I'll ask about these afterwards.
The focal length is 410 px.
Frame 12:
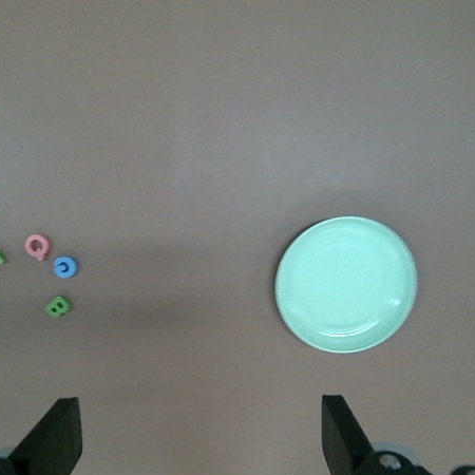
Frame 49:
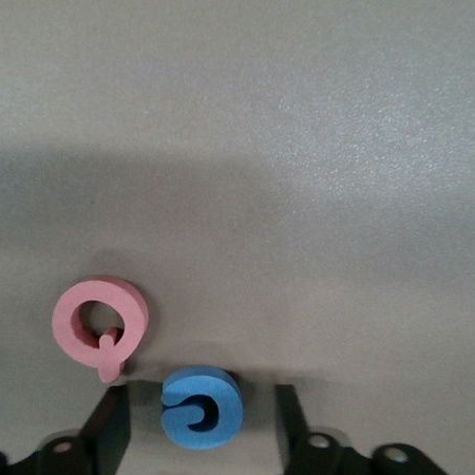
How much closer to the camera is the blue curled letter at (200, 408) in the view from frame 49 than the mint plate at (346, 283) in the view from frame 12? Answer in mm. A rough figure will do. 448 millimetres.
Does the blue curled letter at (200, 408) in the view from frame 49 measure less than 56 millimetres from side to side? Yes.
